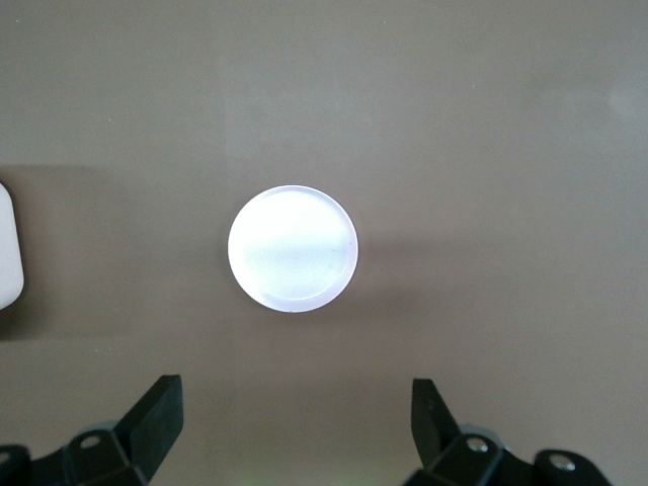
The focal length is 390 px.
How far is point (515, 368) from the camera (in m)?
0.621
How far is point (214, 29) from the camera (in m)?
0.523
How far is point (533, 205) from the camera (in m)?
0.575
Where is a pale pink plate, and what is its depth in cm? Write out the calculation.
Pixel: (293, 247)
Endpoints: (228, 249), (358, 249)
Apparent size = 358 − 228 = 130 px
Actual size ≈ 18.7 cm
Distance = focal length × actual size ÷ apparent size = 390 × 18.7 ÷ 130 = 56.1 cm
